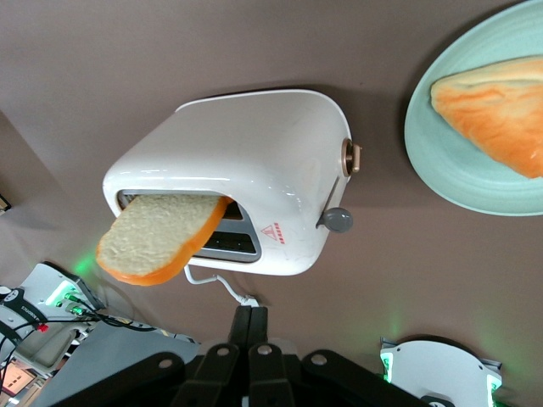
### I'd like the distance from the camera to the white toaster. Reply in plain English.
I'd say 0.256 metres.

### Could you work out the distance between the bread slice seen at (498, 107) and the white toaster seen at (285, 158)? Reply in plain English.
Straight line: 0.177 metres.

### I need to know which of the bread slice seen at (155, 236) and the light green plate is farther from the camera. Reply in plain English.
That would be the light green plate.

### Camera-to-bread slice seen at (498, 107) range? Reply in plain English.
The bread slice seen at (498, 107) sits about 0.261 metres away.

